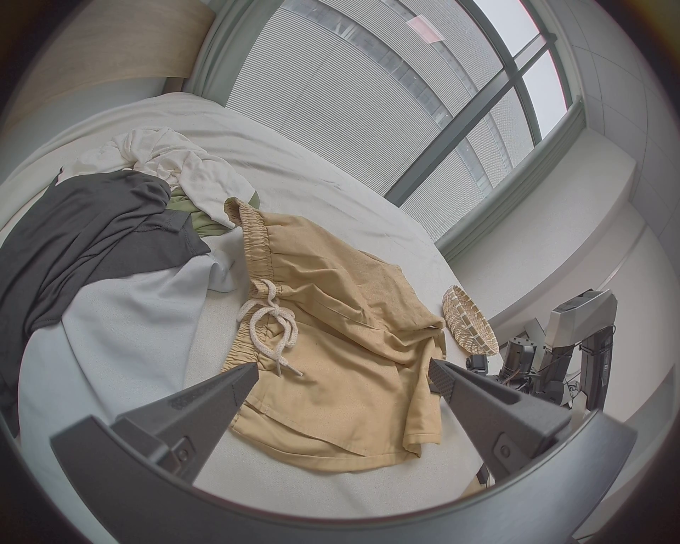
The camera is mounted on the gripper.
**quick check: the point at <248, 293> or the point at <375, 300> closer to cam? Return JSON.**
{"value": "point at <248, 293>"}

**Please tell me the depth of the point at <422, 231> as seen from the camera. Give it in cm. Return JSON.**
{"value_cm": 139.4}

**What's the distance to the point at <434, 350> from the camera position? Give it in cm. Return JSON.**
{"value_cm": 30.3}

